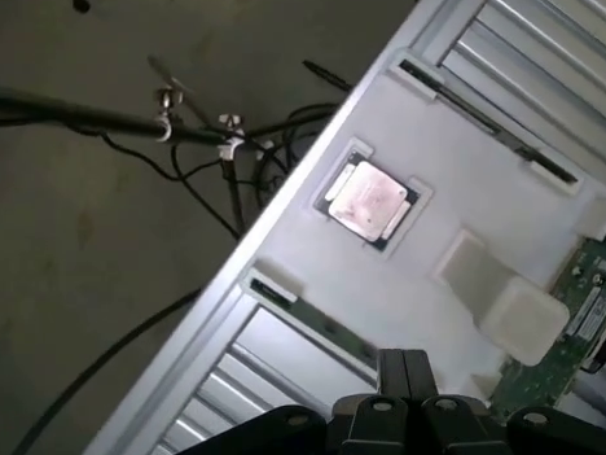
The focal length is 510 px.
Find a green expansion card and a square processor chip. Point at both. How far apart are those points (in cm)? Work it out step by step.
Green expansion card: at (604, 274), depth ≈ 29.9 cm
Square processor chip: at (364, 198), depth ≈ 33.1 cm
Gap in the image plane ≈ 14.8 cm
Depth gap = 33.1 - 29.9 = 3.2 cm
Straight-line distance = √(gap in the image plane² + depth gap²) = √(14.8² + 3.2²) = 15.1 cm
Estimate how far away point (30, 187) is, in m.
1.218
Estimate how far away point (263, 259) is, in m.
0.345
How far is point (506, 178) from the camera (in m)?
0.345
